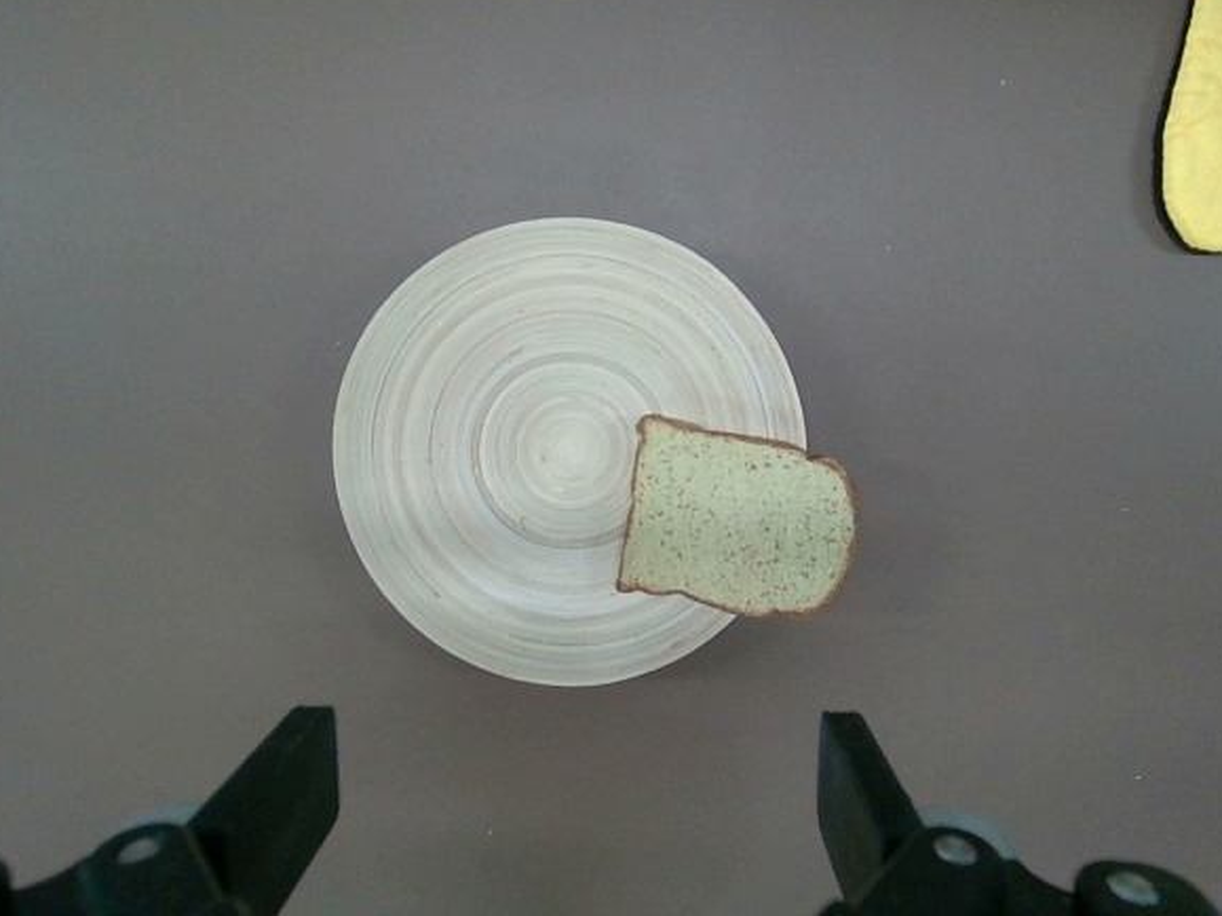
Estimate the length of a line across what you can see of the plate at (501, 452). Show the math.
True size ≈ 30.4 cm
Edges: (469, 663), (646, 232)
Apparent size = √((646 - 469)² + (663 - 232)²) = 466 px
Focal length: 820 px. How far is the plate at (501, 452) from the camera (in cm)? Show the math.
Depth = focal length × true size / apparent size = 820 × 30.4 / 466 = 53.5 cm
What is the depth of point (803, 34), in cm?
53.0
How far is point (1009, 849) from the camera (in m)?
0.58
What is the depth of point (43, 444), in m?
0.56
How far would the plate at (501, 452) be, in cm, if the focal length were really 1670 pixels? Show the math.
Depth = focal length × true size / apparent size = 1670 × 30.4 / 466 = 108.9 cm
